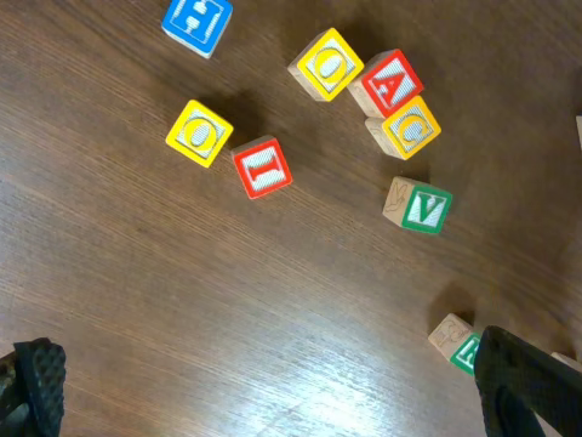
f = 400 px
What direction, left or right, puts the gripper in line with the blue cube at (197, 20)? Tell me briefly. The blue cube at (197, 20) lies to the gripper's left.
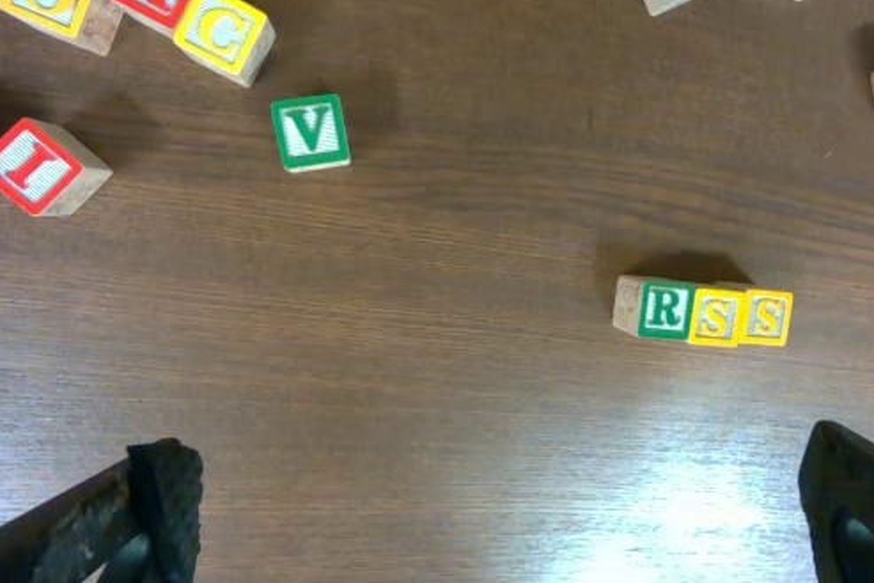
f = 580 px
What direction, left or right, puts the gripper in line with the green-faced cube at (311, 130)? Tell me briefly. The green-faced cube at (311, 130) lies to the gripper's left.
